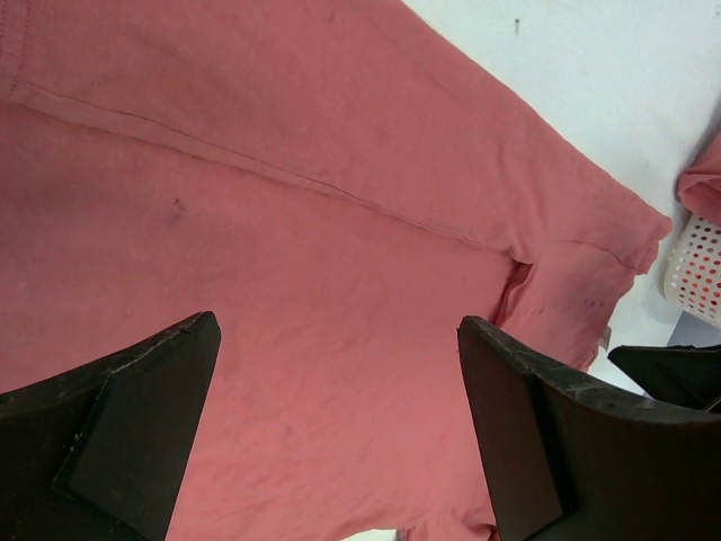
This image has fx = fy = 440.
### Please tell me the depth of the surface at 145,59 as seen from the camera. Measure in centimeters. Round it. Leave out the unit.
18

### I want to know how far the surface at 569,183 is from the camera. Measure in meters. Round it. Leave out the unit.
0.38

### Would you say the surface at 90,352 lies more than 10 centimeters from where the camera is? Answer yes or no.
yes

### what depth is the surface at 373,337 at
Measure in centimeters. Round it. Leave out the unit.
32

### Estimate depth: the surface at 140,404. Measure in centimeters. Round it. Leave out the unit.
10

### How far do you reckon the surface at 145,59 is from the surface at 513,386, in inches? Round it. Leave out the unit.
7

